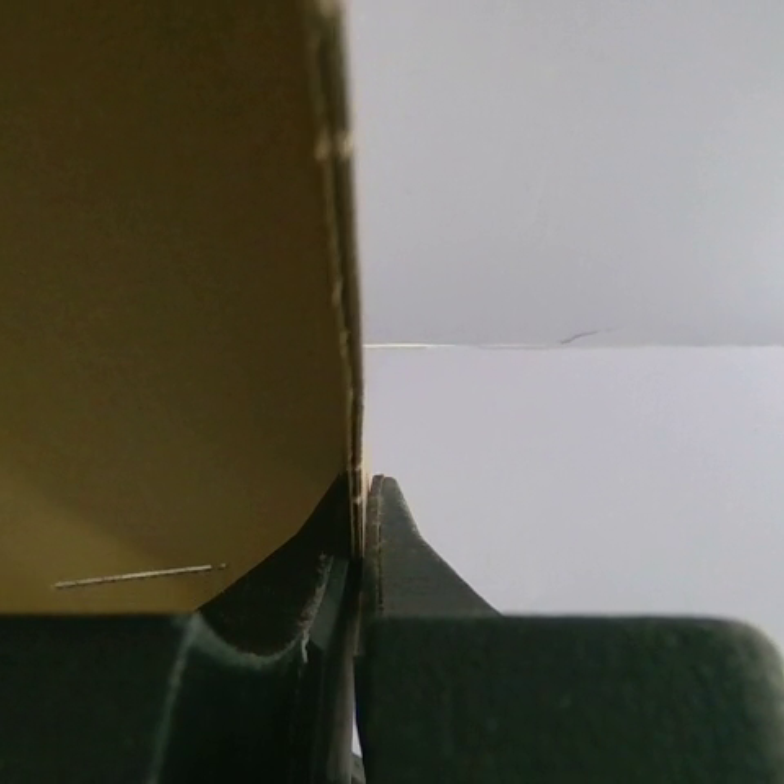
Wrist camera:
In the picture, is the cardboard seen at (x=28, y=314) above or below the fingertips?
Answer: above
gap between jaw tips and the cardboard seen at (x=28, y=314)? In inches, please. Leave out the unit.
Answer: 2.8
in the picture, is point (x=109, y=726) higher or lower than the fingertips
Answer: lower
